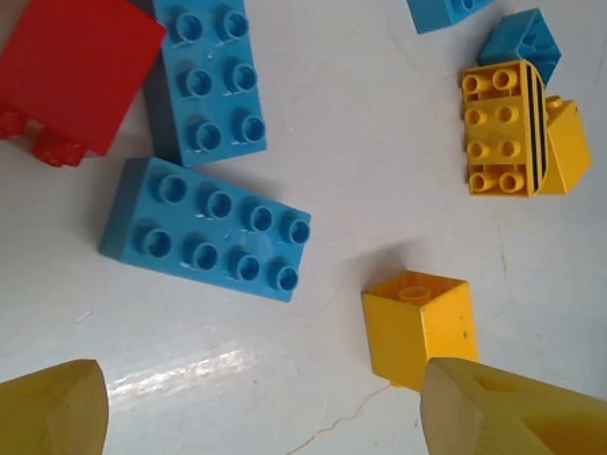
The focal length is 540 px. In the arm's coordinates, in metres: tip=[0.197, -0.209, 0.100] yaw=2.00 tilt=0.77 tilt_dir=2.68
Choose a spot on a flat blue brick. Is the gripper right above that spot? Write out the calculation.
Flat blue brick: pixel (208, 227)
Where the gripper would land: (95, 306)
Gap right in the picture ≈ 0.028 m
Gap up in the picture ≈ 0.023 m
Picture right, in the arm's axes = (cos(yaw), sin(yaw)) = (cos(2.00), sin(2.00)) = (-0.416, 0.909)
Picture up, in the arm's axes = (-sin(yaw), cos(yaw)) = (-0.909, -0.416)
Move = gap right × picture right + gap up × picture up = 0.028 × (-0.416, 0.909) + 0.023 × (-0.909, -0.416) = (-0.033, 0.016) m
New position = tip + move = (0.197, -0.209) + (-0.033, 0.016) = (0.164, -0.193) m
Length of the move = √((-0.033)² + 0.016²) = 0.037 m
Lined up (within 0.02 m)? 0.037 ≥ 0.02, so no
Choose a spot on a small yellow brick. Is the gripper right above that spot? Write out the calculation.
Small yellow brick: pixel (420, 328)
Where the gripper would land: (95, 306)
Gap right in the picture ≈ 0.115 m
Gap up in the picture ≈ -0.020 m
Picture right, in the arm's axes = (cos(yaw), sin(yaw)) = (cos(2.00), sin(2.00)) = (-0.416, 0.909)
Picture up, in the arm's axes = (-sin(yaw), cos(yaw)) = (-0.909, -0.416)
Move = gap right × picture right + gap up × picture up = 0.115 × (-0.416, 0.909) + (-0.020) × (-0.909, -0.416) = (-0.030, 0.113) m
New position = tip + move = (0.197, -0.209) + (-0.030, 0.113) = (0.167, -0.096) m
Length of the move = √((-0.030)² + 0.113²) = 0.117 m
Lined up (within 0.02 m)? 0.117 ≥ 0.02, so no
